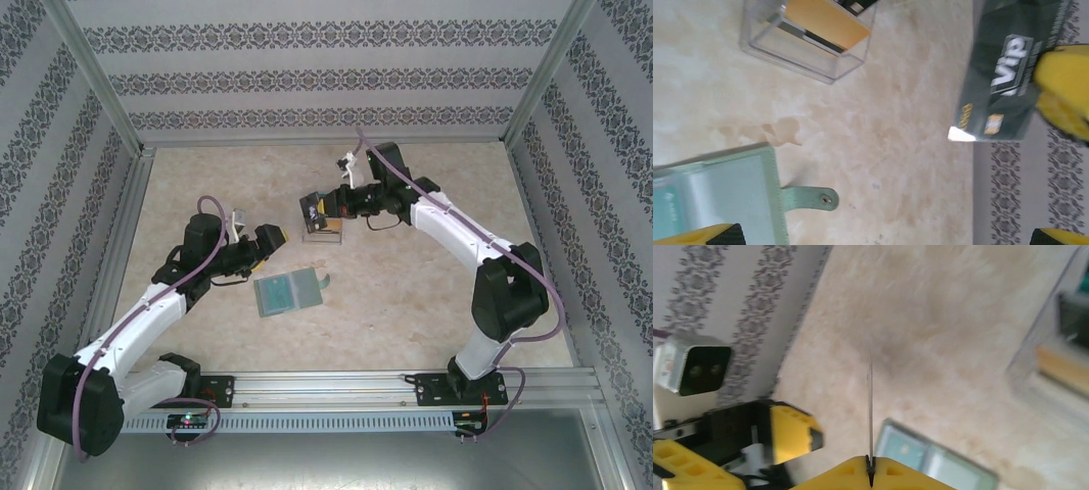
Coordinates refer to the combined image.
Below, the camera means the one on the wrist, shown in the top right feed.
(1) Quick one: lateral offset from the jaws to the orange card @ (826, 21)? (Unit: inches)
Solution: left: 2.1 in
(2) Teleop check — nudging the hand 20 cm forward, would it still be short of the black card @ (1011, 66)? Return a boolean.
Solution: false
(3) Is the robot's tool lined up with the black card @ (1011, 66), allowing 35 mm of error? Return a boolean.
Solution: false
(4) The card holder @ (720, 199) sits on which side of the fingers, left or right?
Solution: left
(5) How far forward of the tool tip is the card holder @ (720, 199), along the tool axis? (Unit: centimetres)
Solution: 9.8 cm
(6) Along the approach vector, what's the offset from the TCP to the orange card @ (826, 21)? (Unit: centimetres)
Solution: 20.2 cm
